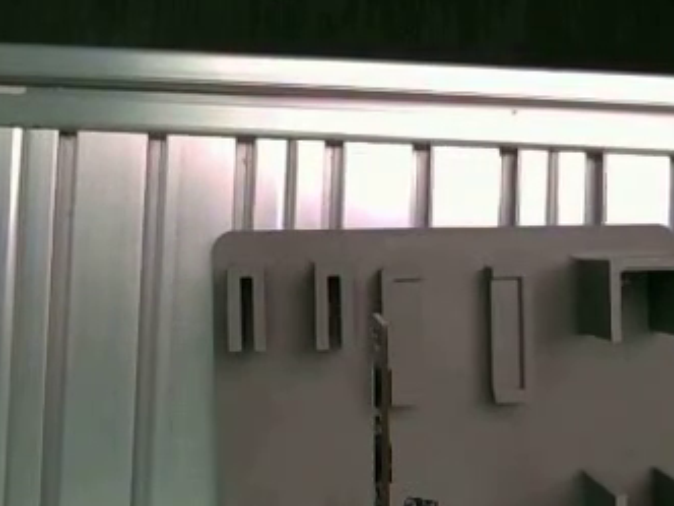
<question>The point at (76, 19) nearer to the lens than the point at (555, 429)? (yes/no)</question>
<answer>No</answer>
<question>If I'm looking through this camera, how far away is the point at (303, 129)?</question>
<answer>357mm</answer>
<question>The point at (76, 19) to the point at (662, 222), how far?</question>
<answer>983mm</answer>
